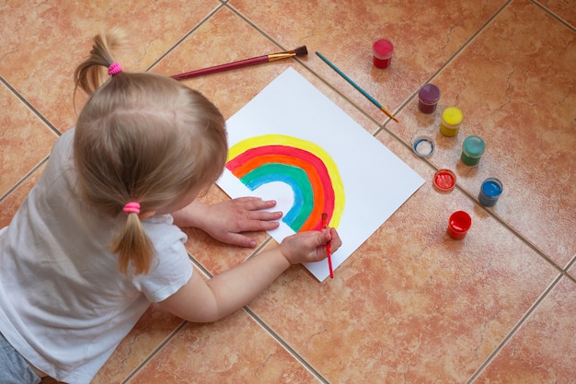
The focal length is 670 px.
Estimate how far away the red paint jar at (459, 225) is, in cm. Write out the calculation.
Endpoints: (459, 210), (459, 240)
Physical size ≈ 5.3 cm
Apparent size = 240 - 210 = 30 px
Distance from the camera = focal length * physical size / apparent size = 670 * 5.3 / 30 = 118.4 cm
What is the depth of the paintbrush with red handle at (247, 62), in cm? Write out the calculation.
Endpoints: (170, 77), (308, 50)
Physical size ≈ 27.6 cm
Apparent size = sqrt((308 - 170)^2 + (77 - 50)^2) = 141 px
Distance from the camera = focal length * physical size / apparent size = 670 * 27.6 / 141 = 131.1 cm
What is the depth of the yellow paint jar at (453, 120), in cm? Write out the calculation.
Endpoints: (451, 106), (451, 137)
Physical size ≈ 5.6 cm
Apparent size = 137 - 106 = 31 px
Distance from the camera = focal length * physical size / apparent size = 670 * 5.6 / 31 = 121.0 cm
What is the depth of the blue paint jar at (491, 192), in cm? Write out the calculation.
Endpoints: (490, 177), (490, 207)
Physical size ≈ 5.3 cm
Apparent size = 207 - 177 = 30 px
Distance from the camera = focal length * physical size / apparent size = 670 * 5.3 / 30 = 118.4 cm
